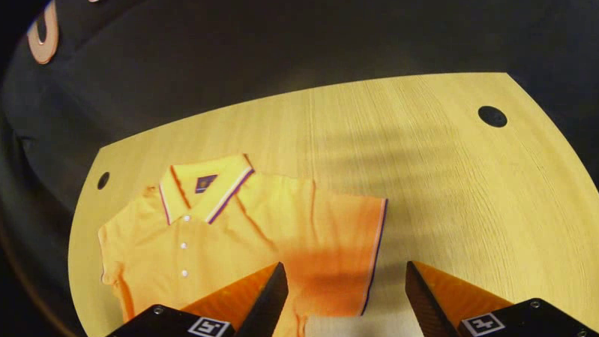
Say the depth of the wooden table at (459, 189). A rough figure will do.
~241 mm

Is the separation between the yellow-orange polo shirt at (219, 242) and the camera under 190 mm? Answer yes or no.
No

In terms of depth, which comes first from the camera: point (313, 100) or point (348, 158)?
Point (348, 158)

Please tell me the depth of point (211, 146) as seen from the camera. A rough figure will do.
~411 mm

Let me know the depth of point (448, 133). A rough figure will do.
~294 mm

Can you see whether point (507, 200) or point (256, 144) is farther from the camera?
Point (256, 144)

How far does point (187, 163) lie from the point of view of this shot? A rough figure will do.
~401 mm

